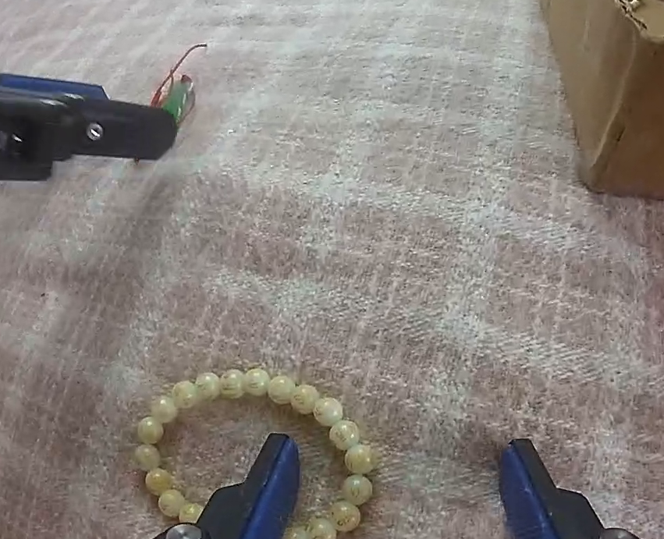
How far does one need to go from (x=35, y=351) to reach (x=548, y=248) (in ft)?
0.59

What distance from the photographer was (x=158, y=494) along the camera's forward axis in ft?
0.39

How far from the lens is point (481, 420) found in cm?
11.6

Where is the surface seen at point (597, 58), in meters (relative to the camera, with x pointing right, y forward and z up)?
(0.078, 0.121, 0.068)

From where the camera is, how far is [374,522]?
0.354ft

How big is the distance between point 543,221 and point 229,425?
0.372ft

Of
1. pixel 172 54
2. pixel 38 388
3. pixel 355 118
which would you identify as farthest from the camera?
pixel 172 54

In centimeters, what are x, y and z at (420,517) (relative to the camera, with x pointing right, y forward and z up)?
(2.1, 10.7, -6.1)

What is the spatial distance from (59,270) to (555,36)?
8.78 inches

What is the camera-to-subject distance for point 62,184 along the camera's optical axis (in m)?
0.19

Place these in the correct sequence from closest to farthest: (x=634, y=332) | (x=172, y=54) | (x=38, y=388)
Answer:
(x=634, y=332) < (x=38, y=388) < (x=172, y=54)

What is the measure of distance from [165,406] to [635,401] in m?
0.13

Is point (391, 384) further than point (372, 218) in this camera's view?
No

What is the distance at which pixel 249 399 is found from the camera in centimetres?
13.0

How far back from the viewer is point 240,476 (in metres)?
0.12

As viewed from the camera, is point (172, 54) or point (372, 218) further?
point (172, 54)

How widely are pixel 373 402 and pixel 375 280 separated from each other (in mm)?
36

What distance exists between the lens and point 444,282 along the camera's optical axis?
137 mm

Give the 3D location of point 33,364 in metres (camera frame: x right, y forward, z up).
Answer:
(-0.110, 0.149, -0.031)

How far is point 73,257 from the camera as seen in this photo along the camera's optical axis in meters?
0.17

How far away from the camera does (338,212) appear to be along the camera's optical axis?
154 mm

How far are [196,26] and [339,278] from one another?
0.18 m

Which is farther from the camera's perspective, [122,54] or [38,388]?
[122,54]
